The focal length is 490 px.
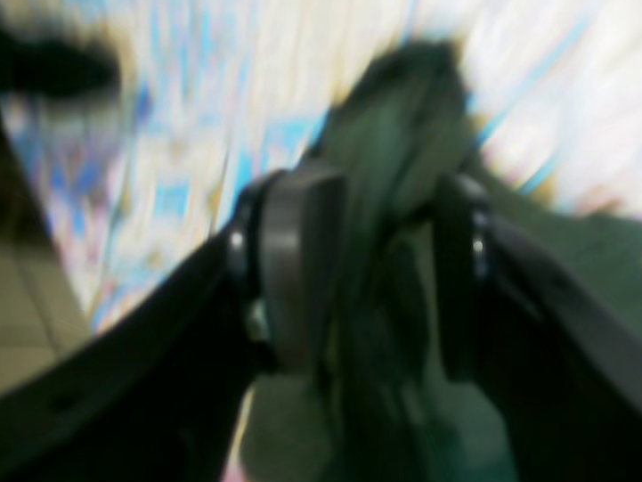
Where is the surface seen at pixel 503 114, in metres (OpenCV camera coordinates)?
(0.081, -0.056, 0.208)

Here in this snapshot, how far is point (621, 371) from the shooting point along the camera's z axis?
58mm

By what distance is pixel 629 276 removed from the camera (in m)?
0.178

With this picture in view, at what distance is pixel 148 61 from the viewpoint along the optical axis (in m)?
0.321

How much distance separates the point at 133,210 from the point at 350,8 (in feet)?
0.577

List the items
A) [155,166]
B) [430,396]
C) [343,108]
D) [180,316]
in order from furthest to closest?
[155,166]
[343,108]
[430,396]
[180,316]

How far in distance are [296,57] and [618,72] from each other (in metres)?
0.159

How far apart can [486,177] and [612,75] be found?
2.55 inches

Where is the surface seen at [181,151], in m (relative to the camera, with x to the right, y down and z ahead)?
(-0.082, -0.053, 0.299)

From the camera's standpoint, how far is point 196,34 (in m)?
0.304

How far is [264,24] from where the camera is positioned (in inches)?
11.02

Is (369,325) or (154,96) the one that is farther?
(154,96)

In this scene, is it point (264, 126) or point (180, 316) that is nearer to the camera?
point (180, 316)

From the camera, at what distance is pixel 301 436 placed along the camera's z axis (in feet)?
0.685

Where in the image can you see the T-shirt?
(391, 151)

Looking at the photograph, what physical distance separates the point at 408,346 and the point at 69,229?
0.829 feet

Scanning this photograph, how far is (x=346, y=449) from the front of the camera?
0.199m

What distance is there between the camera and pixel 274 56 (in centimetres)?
27.3
